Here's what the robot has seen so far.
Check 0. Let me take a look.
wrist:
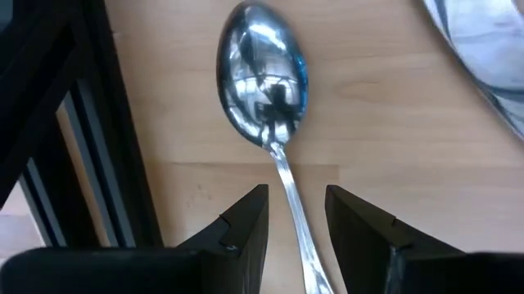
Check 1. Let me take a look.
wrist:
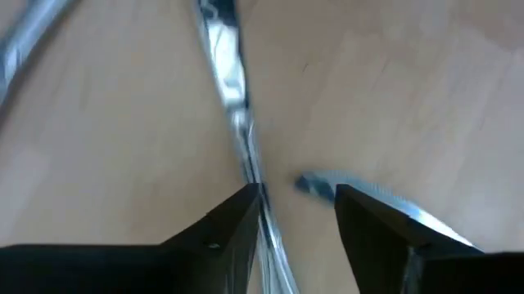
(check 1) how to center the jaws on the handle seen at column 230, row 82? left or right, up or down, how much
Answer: Adjust 2.7 centimeters left and 4.2 centimeters up.
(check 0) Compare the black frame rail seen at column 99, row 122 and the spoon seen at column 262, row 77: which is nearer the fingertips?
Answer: It would be the spoon.
